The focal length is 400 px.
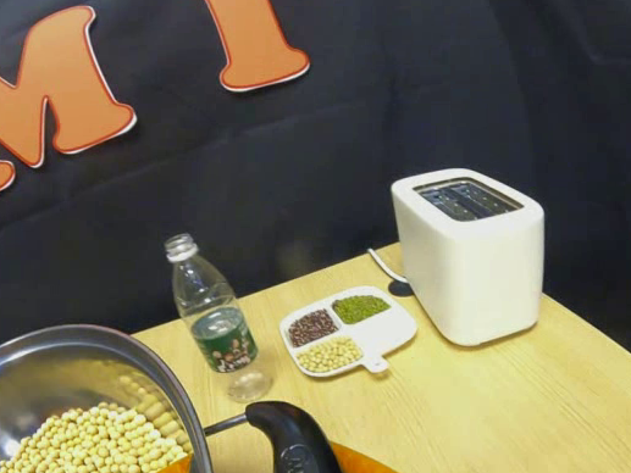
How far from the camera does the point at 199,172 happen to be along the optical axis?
0.633 meters

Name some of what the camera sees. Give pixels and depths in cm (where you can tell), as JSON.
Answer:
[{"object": "water bottle", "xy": [211, 324]}, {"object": "wooden table", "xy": [548, 429], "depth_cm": 26.5}, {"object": "beans", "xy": [72, 463]}, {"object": "divided bean dish", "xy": [347, 332], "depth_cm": 45.3}, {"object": "white toaster", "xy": [469, 250], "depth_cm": 34.6}]

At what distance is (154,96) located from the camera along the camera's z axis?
0.569 meters

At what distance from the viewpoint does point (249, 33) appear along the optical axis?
1.911 feet

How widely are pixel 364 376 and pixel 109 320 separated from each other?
0.509 metres

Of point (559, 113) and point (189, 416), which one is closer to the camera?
point (189, 416)

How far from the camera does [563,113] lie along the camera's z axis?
602 mm

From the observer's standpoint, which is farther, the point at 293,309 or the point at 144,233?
the point at 144,233

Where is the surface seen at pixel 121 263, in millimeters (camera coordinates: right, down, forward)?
(-342, 50, 630)

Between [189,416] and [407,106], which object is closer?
[189,416]

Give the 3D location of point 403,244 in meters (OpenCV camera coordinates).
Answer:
(0.119, 0.010, 0.517)

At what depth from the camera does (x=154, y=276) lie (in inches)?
25.83

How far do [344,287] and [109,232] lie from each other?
411 mm

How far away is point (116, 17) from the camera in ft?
1.633

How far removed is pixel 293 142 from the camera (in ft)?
2.174

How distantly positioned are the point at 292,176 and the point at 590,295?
682mm

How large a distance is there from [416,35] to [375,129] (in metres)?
0.238

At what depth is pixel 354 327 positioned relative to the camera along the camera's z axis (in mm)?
459
